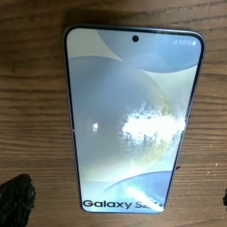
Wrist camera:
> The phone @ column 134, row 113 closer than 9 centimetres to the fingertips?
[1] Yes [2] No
1
